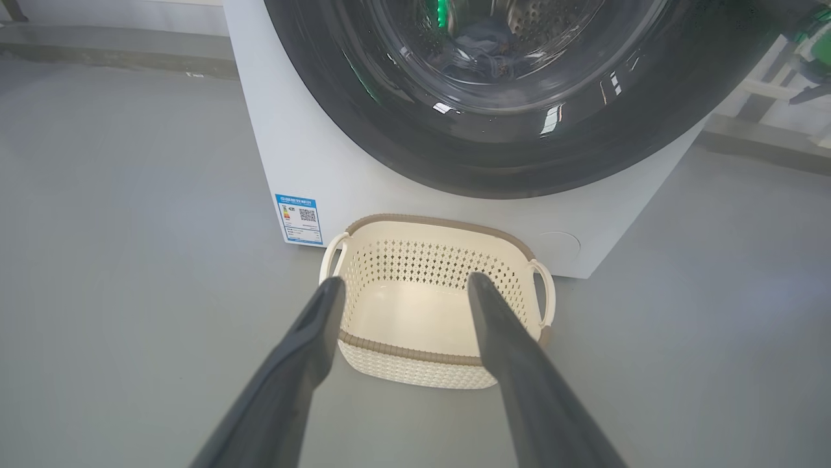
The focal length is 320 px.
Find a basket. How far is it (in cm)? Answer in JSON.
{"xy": [411, 255], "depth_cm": 50.0}
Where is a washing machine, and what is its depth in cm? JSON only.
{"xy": [503, 114], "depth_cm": 37.0}
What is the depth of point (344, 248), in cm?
42.3
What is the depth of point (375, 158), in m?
0.390
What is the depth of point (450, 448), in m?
0.366
